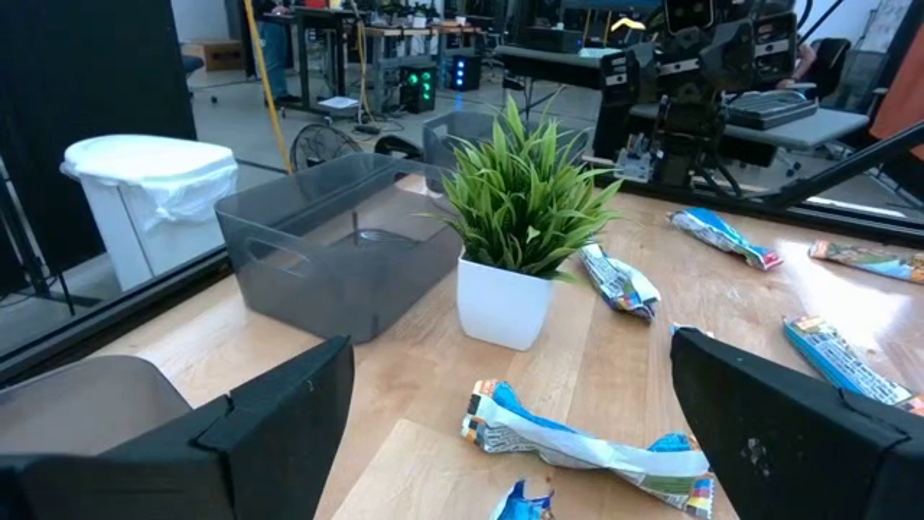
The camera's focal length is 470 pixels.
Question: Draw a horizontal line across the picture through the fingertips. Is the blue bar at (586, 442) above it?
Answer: no

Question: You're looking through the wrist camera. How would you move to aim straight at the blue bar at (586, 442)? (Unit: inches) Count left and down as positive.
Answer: -2.0, 4.3

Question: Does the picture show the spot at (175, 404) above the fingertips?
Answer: no

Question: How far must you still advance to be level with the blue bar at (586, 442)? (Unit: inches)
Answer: 3.8

